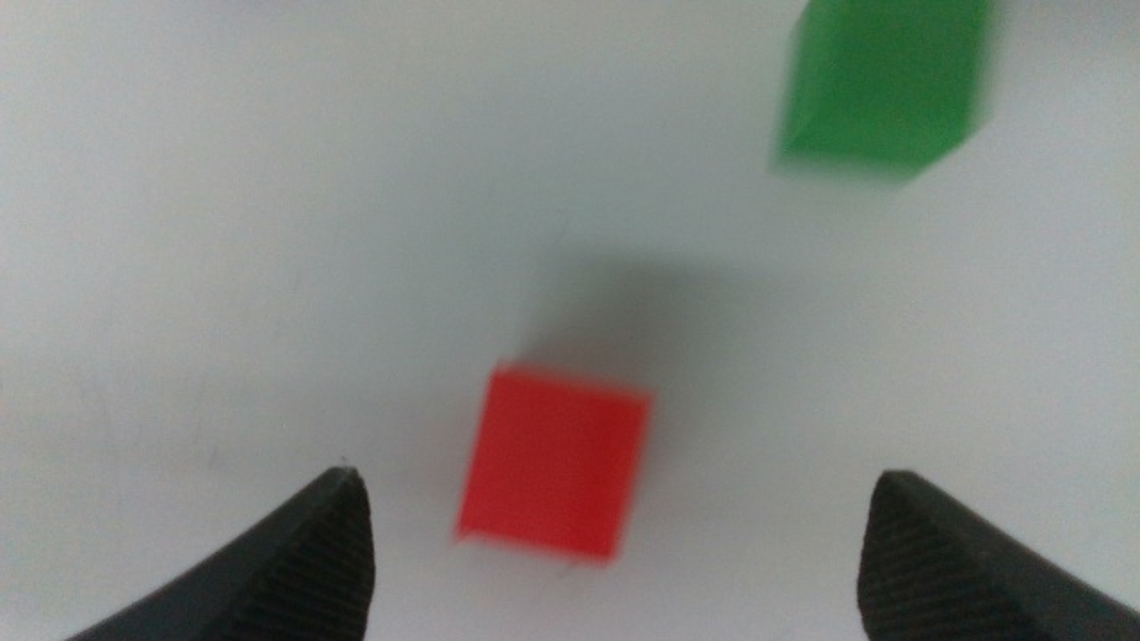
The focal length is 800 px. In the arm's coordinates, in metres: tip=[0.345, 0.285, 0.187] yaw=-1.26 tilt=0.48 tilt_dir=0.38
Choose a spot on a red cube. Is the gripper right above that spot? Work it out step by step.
Red cube: at (547, 495)
Where the gripper would land: (606, 481)
Offset right in the picture ≈ -0.016 m
Offset up in the picture ≈ -0.004 m
Picture right, in the arm's axes = (cos(yaw), sin(yaw)) = (cos(-1.26), sin(-1.26)) = (0.306, -0.952)
Picture up, in the arm's axes = (-sin(yaw), cos(yaw)) = (0.952, 0.306)
Move = offset right · picture right + offset up · picture up = -0.016 · (0.306, -0.952) + (-0.004) · (0.952, 0.306) = (-0.009, 0.014) m
Target = tip + move = (0.345, 0.285) + (-0.009, 0.014) = (0.336, 0.299) m
Distance to move = √((-0.009)² + 0.014²) = 0.017 m
Lined up (within 0.02 m)? 0.017 < 0.02, so yes
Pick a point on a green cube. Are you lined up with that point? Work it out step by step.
Green cube: at (893, 52)
Where the gripper would land: (606, 481)
Offset right in the picture ≈ 0.081 m
Offset up in the picture ≈ 0.122 m
Picture right, in the arm's axes = (cos(yaw), sin(yaw)) = (cos(-1.26), sin(-1.26)) = (0.306, -0.952)
Picture up, in the arm's axes = (-sin(yaw), cos(yaw)) = (0.952, 0.306)
Move = offset right · picture right + offset up · picture up = 0.081 · (0.306, -0.952) + 0.122 · (0.952, 0.306) = (0.141, -0.040) m
Target = tip + move = (0.345, 0.285) + (0.141, -0.040) = (0.486, 0.245) m
Distance to move = √(0.141² + (-0.040)²) = 0.147 m
Lined up (within 0.02 m)? 0.147 ≥ 0.02, so no
